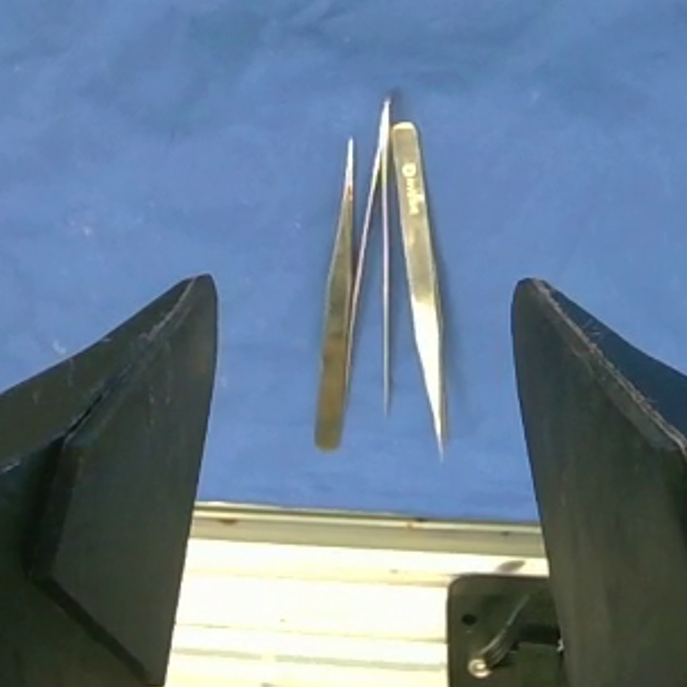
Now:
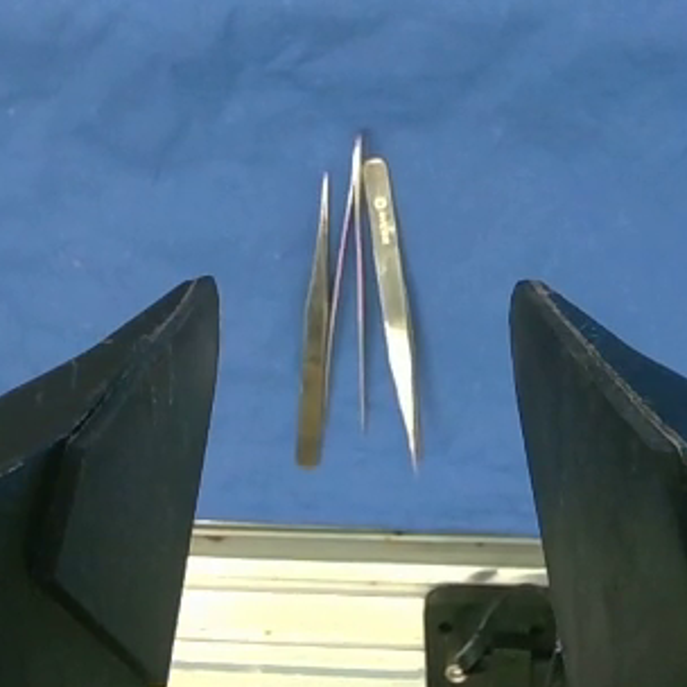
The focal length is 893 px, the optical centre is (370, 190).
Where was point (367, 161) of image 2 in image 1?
[395, 125]
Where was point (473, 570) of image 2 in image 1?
[499, 560]
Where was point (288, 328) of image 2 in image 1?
[308, 302]
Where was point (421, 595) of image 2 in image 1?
[444, 585]
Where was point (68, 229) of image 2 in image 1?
[79, 194]
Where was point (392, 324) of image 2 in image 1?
[418, 299]
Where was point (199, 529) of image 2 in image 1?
[210, 514]
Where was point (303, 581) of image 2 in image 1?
[321, 569]
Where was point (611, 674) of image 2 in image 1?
on the gripper
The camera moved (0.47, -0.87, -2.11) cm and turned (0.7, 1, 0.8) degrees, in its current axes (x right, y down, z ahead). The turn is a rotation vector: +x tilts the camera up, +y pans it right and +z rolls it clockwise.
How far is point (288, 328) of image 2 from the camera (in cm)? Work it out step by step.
In image 1: (308, 302)
Lens distortion: small
Without the rotation = (308, 302) rotated by (-0.7, -1, -0.8) degrees = (294, 314)
Shift in y = 314 - 328 = -14 px
Pixels from centre = 314 - 190 = 124 px
Depth = (focal length * move down - pixels from centre * move ahead) / shift = (893 * (-0.87) - 124 * (-2.11)) / (-14) = (-776.91 - (-261.64)) / (-14) = -515.27 / (-14) = 36.8 cm
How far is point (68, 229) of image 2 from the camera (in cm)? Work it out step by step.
In image 1: (79, 194)
Lens distortion: small
Without the rotation = (79, 194) rotated by (-0.7, -1, -0.8) degrees = (62, 209)
Shift in y = 209 - 229 = -20 px
Pixels from centre = 209 - 190 = 19 px
Depth = (focal length * move down - pixels from centre * move ahead) / shift = (893 * (-0.87) - 19 * (-2.11)) / (-20) = (-776.91 - (-40.09)) / (-20) = -736.82 / (-20) = 36.8 cm
